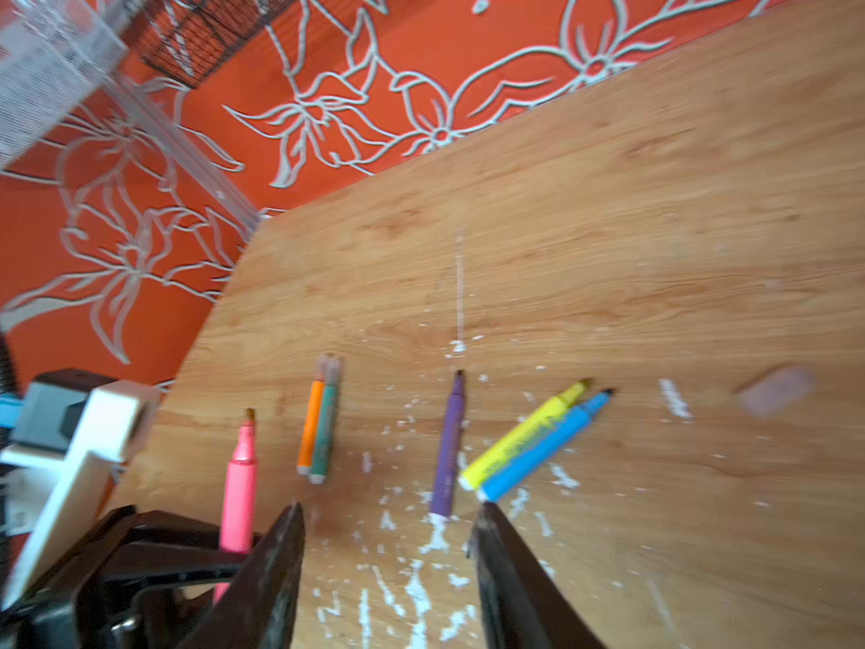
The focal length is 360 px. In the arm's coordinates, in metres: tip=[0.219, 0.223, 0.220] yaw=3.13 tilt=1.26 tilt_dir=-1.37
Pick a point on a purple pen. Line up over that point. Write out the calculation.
Purple pen: at (449, 449)
Where the gripper would land: (570, 599)
Gap right in the image ≈ -0.062 m
Gap up in the image ≈ 0.097 m
Image right, in the arm's axes = (cos(yaw), sin(yaw)) = (cos(3.13), sin(3.13)) = (-1.000, 0.012)
Image up, in the arm's axes = (-sin(yaw), cos(yaw)) = (-0.012, -1.000)
Move = gap right × image right + gap up × image up = -0.062 × (-1.000, 0.012) + 0.097 × (-0.012, -1.000) = (0.061, -0.098) m
Target = tip + move = (0.219, 0.223) + (0.061, -0.098) = (0.280, 0.125) m
Distance to move = √(0.061² + (-0.098)²) = 0.115 m
Lined up to begin with (within 0.02 m)? 0.115 ≥ 0.02, so no
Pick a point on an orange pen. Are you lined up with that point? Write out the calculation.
Orange pen: at (311, 427)
Where the gripper would land: (570, 599)
Gap right in the image ≈ -0.219 m
Gap up in the image ≈ 0.155 m
Image right, in the arm's axes = (cos(yaw), sin(yaw)) = (cos(3.13), sin(3.13)) = (-1.000, 0.012)
Image up, in the arm's axes = (-sin(yaw), cos(yaw)) = (-0.012, -1.000)
Move = gap right × image right + gap up × image up = -0.219 × (-1.000, 0.012) + 0.155 × (-0.012, -1.000) = (0.217, -0.158) m
Target = tip + move = (0.219, 0.223) + (0.217, -0.158) = (0.436, 0.065) m
Distance to move = √(0.217² + (-0.158)²) = 0.268 m
Lined up (within 0.02 m)? 0.268 ≥ 0.02, so no
